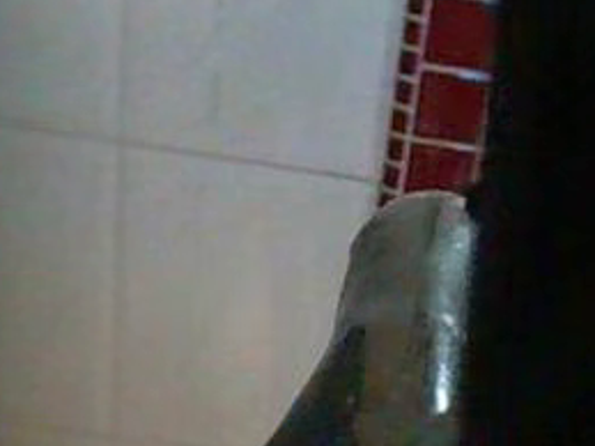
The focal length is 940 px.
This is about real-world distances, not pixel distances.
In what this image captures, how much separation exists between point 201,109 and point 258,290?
134 millimetres

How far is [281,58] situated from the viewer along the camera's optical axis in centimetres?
62.9

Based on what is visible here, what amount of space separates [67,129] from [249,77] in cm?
13.3

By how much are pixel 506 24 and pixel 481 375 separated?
0.022 m

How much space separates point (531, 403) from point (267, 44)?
587mm

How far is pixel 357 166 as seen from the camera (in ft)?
2.093

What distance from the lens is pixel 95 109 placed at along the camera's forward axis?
66.5 cm

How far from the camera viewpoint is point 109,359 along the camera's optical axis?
726 mm

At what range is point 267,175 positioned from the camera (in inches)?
25.73

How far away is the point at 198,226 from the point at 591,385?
627 millimetres

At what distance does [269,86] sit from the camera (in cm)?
63.6

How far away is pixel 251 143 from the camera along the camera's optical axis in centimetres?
65.0

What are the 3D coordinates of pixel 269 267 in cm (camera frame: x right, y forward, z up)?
(-1.8, 67.3, -3.1)

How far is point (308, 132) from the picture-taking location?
0.639 metres

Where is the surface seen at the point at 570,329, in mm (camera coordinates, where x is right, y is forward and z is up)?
(16, 55, -6)

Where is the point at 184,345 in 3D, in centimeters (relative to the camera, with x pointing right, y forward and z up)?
(-8.0, 70.8, -9.0)

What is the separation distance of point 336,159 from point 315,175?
18 mm

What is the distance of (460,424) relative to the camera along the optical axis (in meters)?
0.060
